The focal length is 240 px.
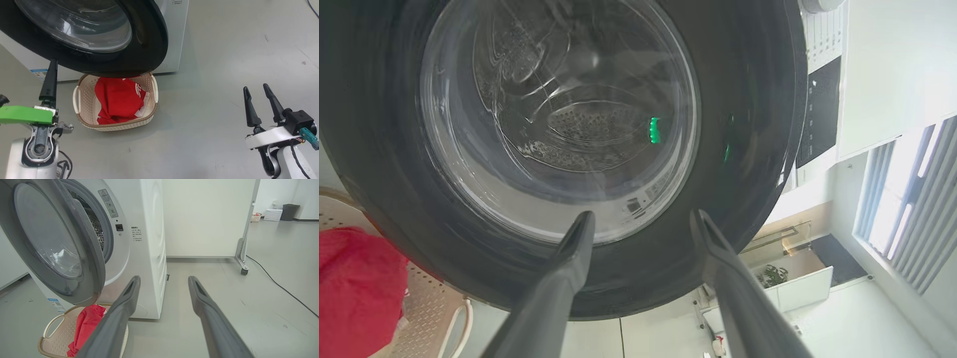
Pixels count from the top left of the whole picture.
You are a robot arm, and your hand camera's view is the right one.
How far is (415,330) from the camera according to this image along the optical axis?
13.02 inches

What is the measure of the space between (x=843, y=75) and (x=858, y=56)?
3.0 cm

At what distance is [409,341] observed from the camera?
0.321 metres

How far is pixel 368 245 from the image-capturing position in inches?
11.25

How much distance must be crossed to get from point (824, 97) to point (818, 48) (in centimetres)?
8.1

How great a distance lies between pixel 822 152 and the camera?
0.418 metres

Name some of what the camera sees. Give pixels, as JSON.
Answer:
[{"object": "door", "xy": [743, 149]}]

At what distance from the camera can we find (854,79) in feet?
1.165

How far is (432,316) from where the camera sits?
13.63 inches

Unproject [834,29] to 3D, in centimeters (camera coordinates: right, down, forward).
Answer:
(25.5, -21.0, 30.1)

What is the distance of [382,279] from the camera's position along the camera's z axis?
29.6 cm

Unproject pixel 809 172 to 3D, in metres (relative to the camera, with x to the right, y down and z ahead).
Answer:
(0.306, -0.033, 0.430)

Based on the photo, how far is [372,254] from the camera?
0.947ft
